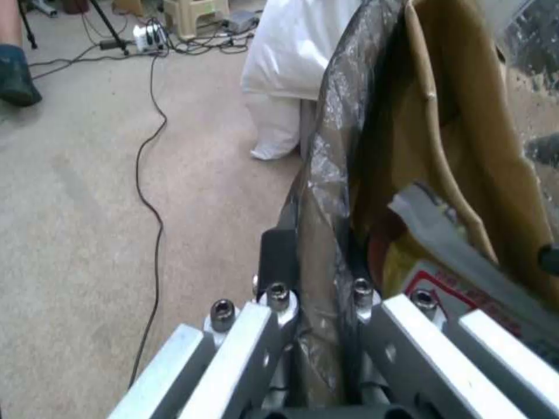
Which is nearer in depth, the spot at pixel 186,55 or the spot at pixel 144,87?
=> the spot at pixel 144,87
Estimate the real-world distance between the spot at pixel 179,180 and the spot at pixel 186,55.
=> approximately 0.96 metres
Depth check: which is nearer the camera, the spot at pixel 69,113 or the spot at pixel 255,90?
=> the spot at pixel 255,90
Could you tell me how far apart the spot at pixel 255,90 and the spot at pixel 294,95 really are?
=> approximately 0.13 metres
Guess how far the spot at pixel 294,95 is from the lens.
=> approximately 0.80 metres
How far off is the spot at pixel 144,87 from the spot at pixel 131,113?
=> approximately 0.21 metres
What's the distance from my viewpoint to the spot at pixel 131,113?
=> approximately 1.21 metres
